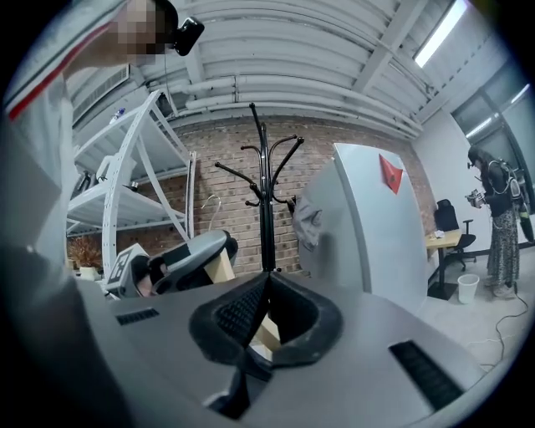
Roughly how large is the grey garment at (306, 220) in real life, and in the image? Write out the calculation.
Real span ≈ 15.2 cm
Endpoints: (302, 244), (310, 202)
Span in the image = √((310 − 302)² + (244 − 202)²) = 43 px
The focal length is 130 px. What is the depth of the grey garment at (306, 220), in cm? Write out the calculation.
Depth = focal length × real span / span in the image = 130 × 15.2 / 43 = 46.0 cm
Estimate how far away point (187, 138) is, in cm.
108.2
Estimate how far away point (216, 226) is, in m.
0.927
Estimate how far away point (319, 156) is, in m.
1.172
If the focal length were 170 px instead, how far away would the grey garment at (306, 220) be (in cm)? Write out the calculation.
Depth = focal length × real span / span in the image = 170 × 15.2 / 43 = 60.1 cm
